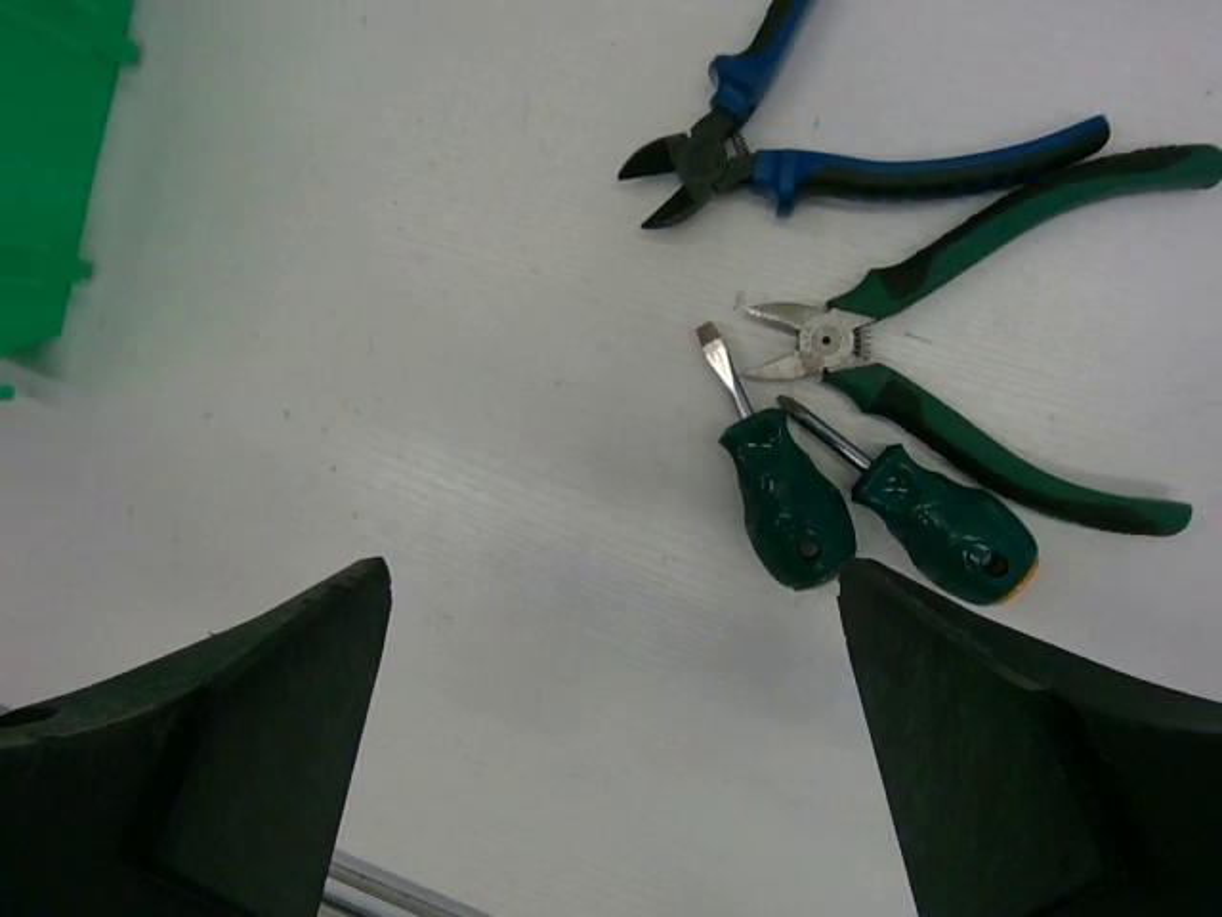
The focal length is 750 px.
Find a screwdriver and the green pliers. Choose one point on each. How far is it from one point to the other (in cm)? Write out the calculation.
Screwdriver: pixel (799, 524), depth: about 23.8 cm
Green pliers: pixel (833, 333), depth: about 24.8 cm
Difference across the image: about 6.4 cm
Depth difference = 24.8 - 23.8 = 1.0 cm
Straight-line distance = sqrt(difference across the image^2 + depth difference^2) = sqrt(6.4^2 + 1.0^2) = 6.5 cm
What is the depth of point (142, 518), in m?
0.316
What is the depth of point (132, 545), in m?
0.318
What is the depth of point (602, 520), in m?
0.281
